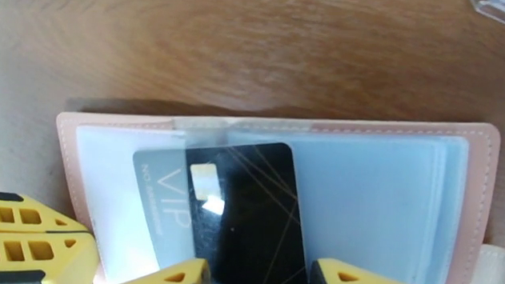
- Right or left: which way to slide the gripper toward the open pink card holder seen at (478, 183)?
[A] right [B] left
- A
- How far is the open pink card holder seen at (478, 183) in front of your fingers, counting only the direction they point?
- 0.008 metres.
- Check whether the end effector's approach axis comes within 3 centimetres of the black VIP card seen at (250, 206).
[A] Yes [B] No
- A
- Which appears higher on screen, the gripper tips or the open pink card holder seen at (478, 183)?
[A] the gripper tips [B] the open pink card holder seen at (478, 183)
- B
